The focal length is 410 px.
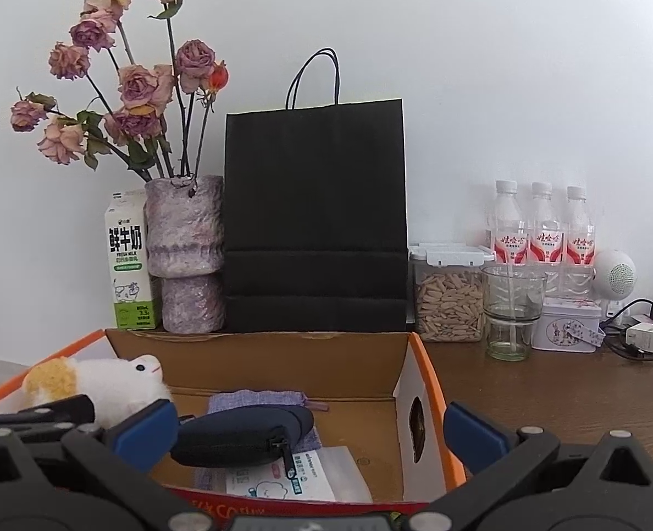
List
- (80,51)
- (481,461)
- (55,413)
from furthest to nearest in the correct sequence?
(80,51) → (55,413) → (481,461)

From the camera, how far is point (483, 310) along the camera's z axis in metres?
0.526

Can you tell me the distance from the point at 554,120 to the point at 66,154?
745 mm

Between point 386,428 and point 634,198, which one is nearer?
point 386,428

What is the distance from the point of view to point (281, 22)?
0.609 meters

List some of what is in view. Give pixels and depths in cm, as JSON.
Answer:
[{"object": "packet", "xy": [305, 476], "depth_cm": 20.3}]

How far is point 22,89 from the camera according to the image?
0.710m

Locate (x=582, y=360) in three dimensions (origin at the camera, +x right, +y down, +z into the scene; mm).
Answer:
(338, 115, 450)

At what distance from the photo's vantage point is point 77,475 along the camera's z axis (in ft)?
0.218

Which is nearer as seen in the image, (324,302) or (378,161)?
(378,161)

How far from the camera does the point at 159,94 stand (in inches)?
18.57

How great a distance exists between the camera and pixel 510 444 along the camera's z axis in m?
0.087

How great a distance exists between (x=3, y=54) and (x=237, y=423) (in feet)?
3.718

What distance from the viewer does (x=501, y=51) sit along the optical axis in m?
0.561

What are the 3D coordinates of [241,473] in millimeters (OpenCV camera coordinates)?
(-47, 115, 204)

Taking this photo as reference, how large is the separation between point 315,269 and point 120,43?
61.0 cm

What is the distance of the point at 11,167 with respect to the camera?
2.444 feet

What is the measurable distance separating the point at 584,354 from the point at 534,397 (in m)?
0.165
